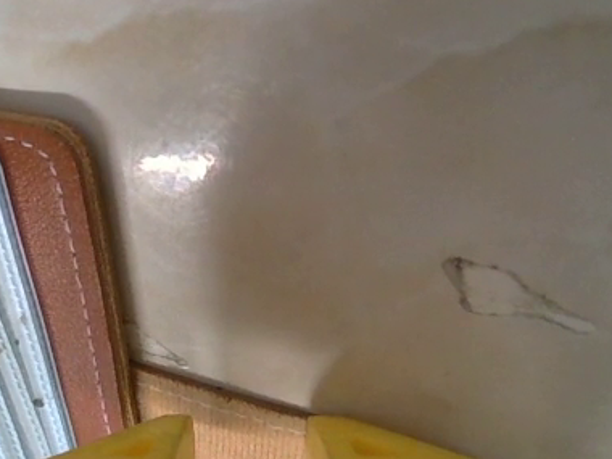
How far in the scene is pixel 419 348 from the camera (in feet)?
0.262

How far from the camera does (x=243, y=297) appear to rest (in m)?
0.084

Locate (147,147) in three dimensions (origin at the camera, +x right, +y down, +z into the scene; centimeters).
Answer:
(-1.9, -1.0, 7.5)

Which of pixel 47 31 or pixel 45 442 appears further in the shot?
pixel 45 442

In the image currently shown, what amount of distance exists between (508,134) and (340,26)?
0.063 feet

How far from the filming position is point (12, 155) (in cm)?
7.5

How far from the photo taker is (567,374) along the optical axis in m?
0.076

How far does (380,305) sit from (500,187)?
21mm

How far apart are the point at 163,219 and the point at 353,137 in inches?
1.11

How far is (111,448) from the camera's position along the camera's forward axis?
7.7 cm

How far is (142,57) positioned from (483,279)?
45 millimetres

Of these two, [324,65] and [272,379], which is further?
[272,379]

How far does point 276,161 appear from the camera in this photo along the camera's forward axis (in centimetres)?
7.1

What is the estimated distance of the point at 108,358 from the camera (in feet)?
0.298

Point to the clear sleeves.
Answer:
(16, 327)

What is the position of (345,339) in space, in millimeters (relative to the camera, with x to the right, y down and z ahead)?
(5, 14, 82)

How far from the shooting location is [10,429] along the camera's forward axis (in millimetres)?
100

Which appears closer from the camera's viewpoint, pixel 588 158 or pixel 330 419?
pixel 588 158
